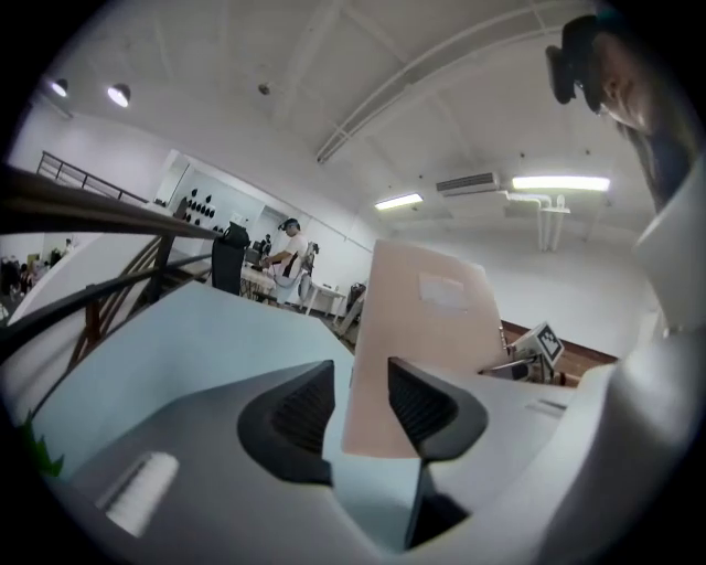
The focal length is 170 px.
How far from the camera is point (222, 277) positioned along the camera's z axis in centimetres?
99.4

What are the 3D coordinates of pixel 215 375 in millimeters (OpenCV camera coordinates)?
(-308, 212, 272)

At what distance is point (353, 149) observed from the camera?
9.029 ft

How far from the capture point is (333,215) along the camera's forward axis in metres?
3.79

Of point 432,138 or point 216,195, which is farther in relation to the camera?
point 216,195

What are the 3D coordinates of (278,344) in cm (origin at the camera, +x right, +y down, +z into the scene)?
(-27.6, 23.4, 54.4)

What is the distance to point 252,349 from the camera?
1.455ft

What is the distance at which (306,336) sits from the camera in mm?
736

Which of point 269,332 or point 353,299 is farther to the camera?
point 353,299

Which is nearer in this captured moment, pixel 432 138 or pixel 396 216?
pixel 432 138

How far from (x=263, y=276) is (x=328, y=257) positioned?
7.208 feet

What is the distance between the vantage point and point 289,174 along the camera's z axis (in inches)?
121.13

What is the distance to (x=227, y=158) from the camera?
236.0 centimetres

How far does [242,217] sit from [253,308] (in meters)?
4.65

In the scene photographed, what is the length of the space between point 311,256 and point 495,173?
8.214 feet

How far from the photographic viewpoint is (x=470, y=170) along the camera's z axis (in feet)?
6.67

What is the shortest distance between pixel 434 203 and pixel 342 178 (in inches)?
88.02
